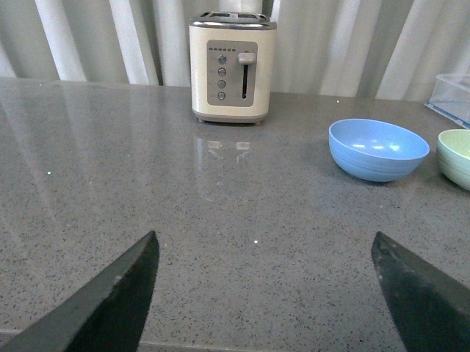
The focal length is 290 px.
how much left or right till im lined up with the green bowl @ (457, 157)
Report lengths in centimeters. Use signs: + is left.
-29.0
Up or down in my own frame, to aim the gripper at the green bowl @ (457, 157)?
down
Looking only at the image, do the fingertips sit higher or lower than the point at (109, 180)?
lower
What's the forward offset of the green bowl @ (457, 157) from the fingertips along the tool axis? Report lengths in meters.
0.275
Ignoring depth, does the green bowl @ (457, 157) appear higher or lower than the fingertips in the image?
higher
